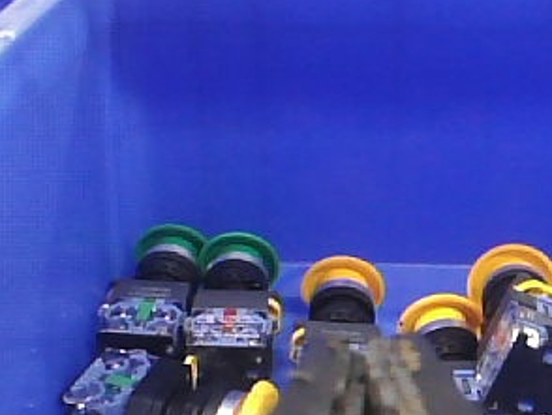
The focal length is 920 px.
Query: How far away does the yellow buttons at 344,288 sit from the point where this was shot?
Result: Roughly 40.5 cm
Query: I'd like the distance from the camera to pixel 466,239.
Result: Roughly 46.0 cm
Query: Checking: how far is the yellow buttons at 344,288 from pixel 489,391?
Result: Roughly 9.3 cm
